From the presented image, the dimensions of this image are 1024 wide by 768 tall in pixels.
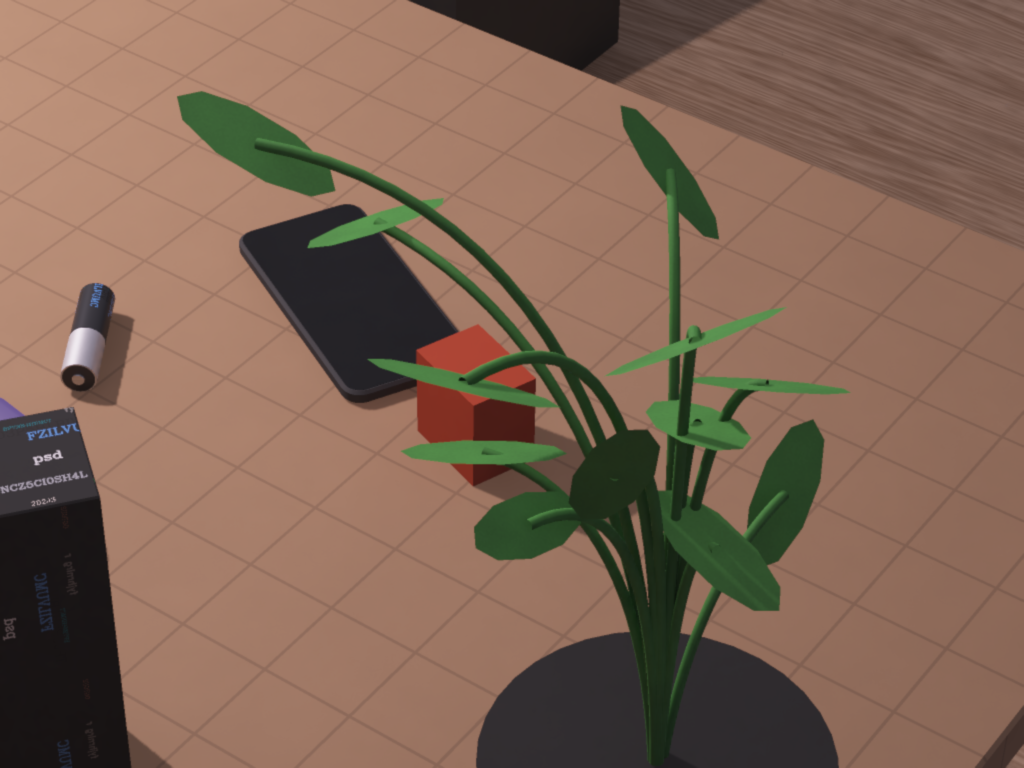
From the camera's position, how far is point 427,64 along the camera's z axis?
62.73 inches

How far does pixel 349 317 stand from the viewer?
140.3 centimetres

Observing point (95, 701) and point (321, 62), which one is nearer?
point (95, 701)

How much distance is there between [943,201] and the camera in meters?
2.830

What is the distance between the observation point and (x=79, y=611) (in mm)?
1082

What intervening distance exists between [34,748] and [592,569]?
286mm

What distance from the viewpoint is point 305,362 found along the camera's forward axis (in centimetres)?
138.8

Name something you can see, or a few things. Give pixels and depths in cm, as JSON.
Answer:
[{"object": "battery", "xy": [87, 337], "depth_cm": 137.3}]

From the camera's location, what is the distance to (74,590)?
1074 millimetres

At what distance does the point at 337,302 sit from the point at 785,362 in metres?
0.230

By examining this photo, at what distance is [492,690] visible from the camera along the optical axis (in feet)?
3.998

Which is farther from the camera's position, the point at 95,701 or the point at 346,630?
the point at 346,630

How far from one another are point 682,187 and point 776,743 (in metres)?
0.219

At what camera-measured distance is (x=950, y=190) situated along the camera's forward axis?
2845 millimetres

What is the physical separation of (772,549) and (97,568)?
26.2 centimetres

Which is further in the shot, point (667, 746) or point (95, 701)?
point (95, 701)

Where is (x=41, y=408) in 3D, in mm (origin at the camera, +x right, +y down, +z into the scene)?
(-232, 12, 1359)

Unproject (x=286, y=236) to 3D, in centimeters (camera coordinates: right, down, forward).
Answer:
(-11.9, -7.8, 145.4)
